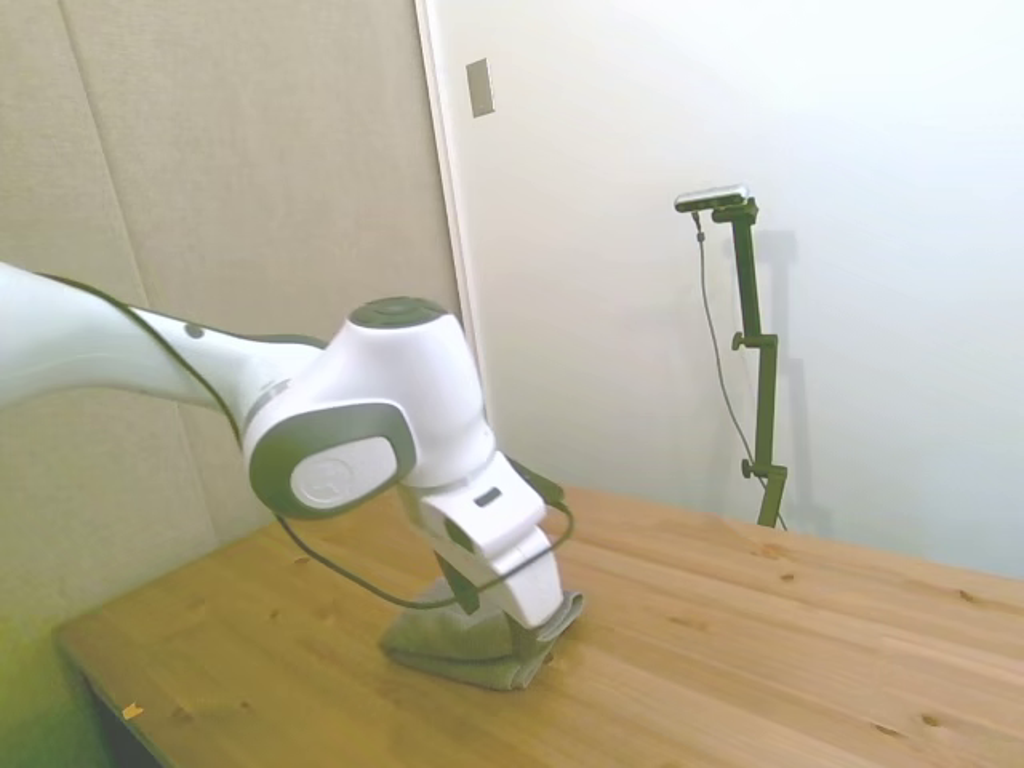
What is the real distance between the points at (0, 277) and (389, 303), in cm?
22.3
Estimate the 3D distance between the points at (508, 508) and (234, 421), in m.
0.23
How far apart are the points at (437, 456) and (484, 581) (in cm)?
13.0
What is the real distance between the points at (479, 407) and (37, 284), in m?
0.28
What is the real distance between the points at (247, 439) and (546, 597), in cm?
25.2
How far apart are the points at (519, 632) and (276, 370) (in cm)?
30.2
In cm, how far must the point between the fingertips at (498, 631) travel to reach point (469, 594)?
4.6
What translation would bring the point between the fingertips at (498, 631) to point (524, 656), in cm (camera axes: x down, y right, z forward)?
0.6, 2.4, -4.4
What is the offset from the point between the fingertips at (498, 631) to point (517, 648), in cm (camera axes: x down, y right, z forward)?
-0.6, 1.8, -5.6
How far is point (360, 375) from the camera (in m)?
0.42
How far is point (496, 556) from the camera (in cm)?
46.5
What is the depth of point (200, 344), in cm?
47.0
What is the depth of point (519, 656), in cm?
56.6
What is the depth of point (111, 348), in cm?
42.7
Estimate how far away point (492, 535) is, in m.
0.45
